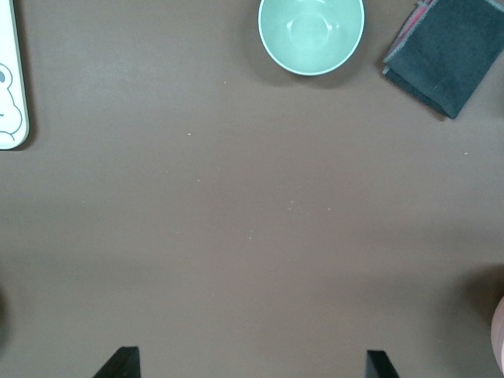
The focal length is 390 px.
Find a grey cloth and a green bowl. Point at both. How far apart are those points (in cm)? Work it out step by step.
Grey cloth: pixel (444, 56), depth ≈ 47.4 cm
Green bowl: pixel (311, 18), depth ≈ 47.5 cm
Gap across the image ≈ 17.3 cm
Depth gap = 47.5 - 47.4 = 0.1 cm
Distance = sqrt(gap across the image^2 + depth gap^2) = sqrt(17.3^2 + 0.1^2) = 17.3 cm
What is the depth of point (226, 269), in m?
0.557
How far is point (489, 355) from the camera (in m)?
0.572
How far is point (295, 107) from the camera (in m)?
0.506
